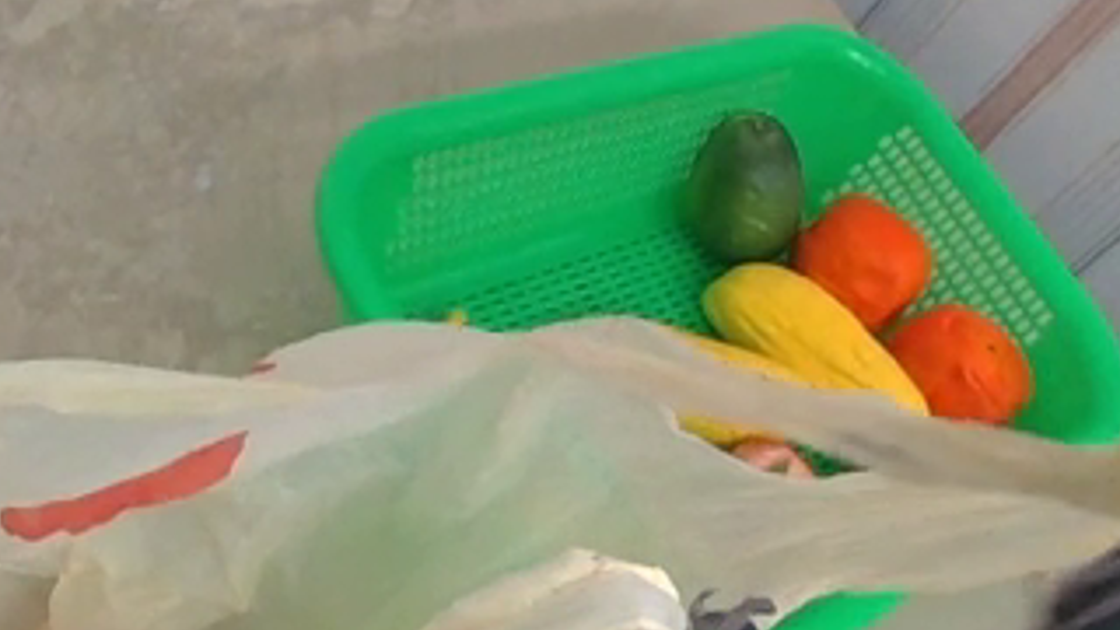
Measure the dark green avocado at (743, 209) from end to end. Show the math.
Real size ≈ 7.8 cm
Edge pixels: (743, 110), (743, 264)
Size in pixels = 264 - 110 = 154 px
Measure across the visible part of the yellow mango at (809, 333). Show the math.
Real size ≈ 11.2 cm
Edge pixels: (714, 282), (918, 391)
Size in pixels = sqrt((918 - 714)^2 + (391 - 282)^2) = 231 px
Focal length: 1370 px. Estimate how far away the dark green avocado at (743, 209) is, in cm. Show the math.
Distance from the camera = focal length * real size / size in pixels = 1370 * 7.8 / 154 = 69.4 cm
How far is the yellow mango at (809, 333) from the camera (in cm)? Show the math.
Distance from the camera = focal length * real size / size in pixels = 1370 * 11.2 / 231 = 66.4 cm
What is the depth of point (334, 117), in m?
0.662
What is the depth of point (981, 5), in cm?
92.5
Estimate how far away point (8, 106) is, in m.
0.578
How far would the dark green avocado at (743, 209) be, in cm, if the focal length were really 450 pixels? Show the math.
Distance from the camera = focal length * real size / size in pixels = 450 * 7.8 / 154 = 22.8 cm
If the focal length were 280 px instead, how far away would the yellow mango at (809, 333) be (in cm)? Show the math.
Distance from the camera = focal length * real size / size in pixels = 280 * 11.2 / 231 = 13.6 cm
